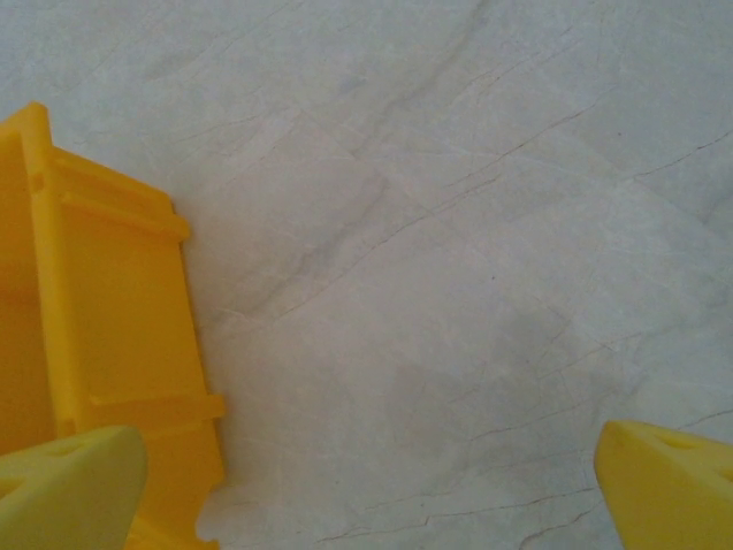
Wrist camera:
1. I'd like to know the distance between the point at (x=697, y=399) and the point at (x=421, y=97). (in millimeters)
157 mm
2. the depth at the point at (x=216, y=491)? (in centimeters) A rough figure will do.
21 cm
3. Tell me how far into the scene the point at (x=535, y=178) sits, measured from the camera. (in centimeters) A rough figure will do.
18 cm
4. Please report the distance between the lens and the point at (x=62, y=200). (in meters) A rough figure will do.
0.16 m
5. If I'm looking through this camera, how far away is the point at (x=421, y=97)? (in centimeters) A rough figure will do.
20 cm
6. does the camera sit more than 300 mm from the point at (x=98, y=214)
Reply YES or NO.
NO
